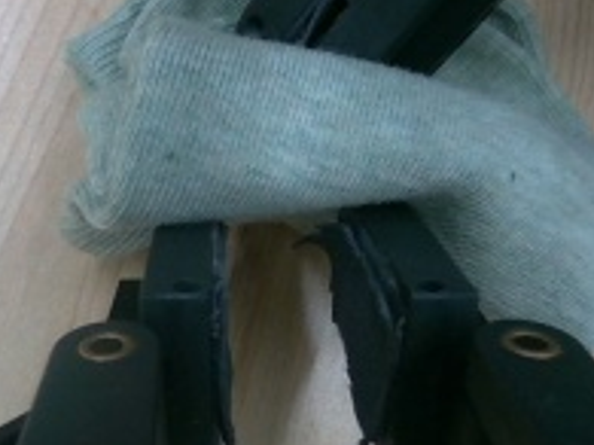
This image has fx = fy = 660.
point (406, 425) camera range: 79 mm
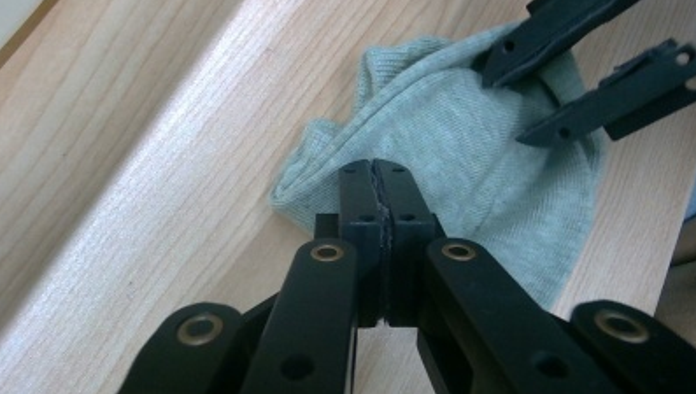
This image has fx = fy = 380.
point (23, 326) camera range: 96 mm
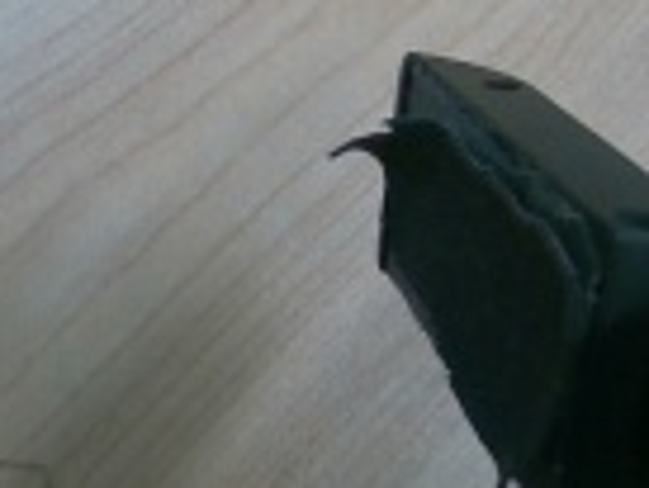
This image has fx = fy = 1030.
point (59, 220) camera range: 127 mm
